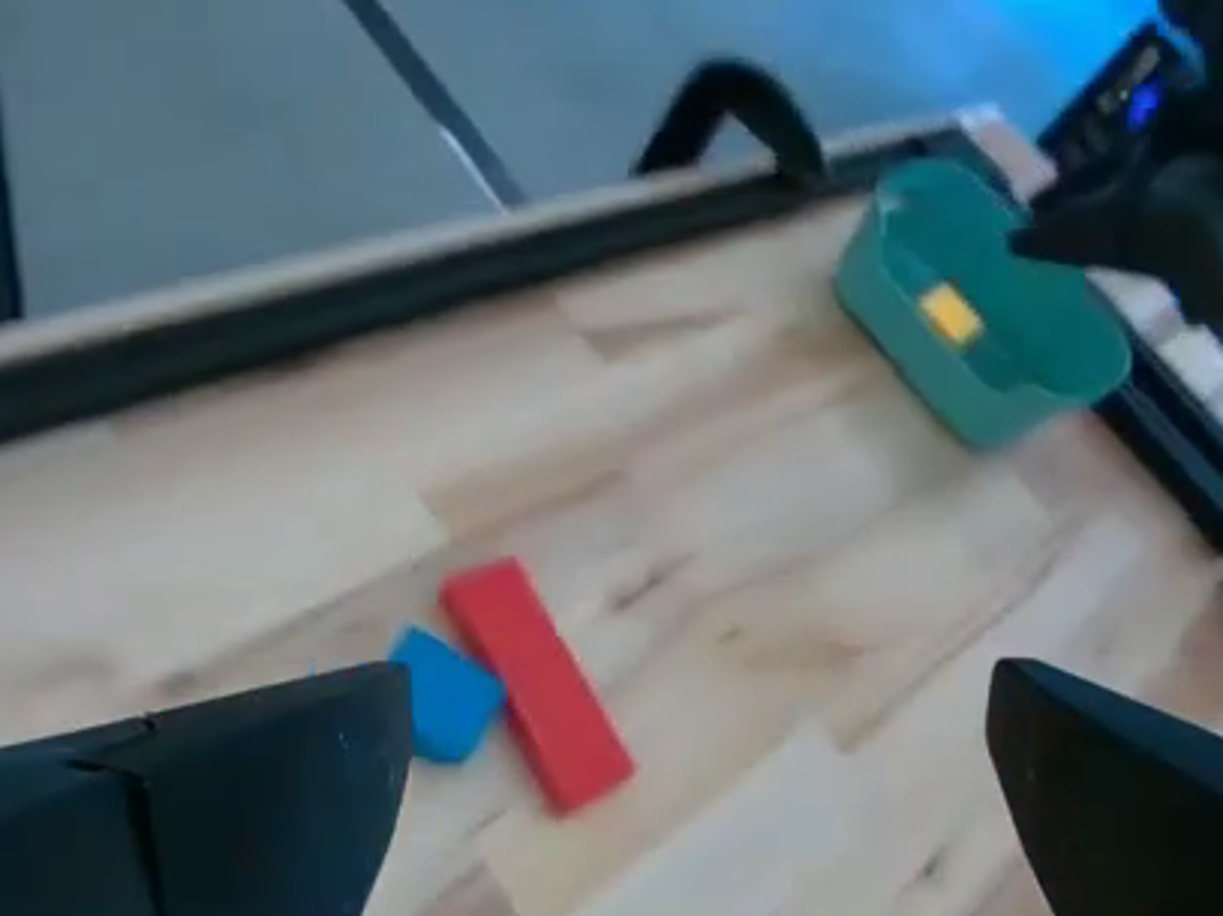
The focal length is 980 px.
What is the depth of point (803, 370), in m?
0.502
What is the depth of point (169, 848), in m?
0.064
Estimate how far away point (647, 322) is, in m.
0.471
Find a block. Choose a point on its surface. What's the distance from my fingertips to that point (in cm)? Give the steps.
Where the fingertips would meet: at (704, 709), depth ≈ 11.0 cm
Block: at (566, 734), depth ≈ 33.2 cm
Ahead = object depth - fingertip depth = 33.2 - 11.0 = 22.2 cm
Right of the fingertips ≈ -2.6 cm
Down from the fingertips ≈ 4.7 cm
Distance = √(ahead² + right² + down²) = √(22.2² + (-2.6)² + 4.7²) = 22.8 cm
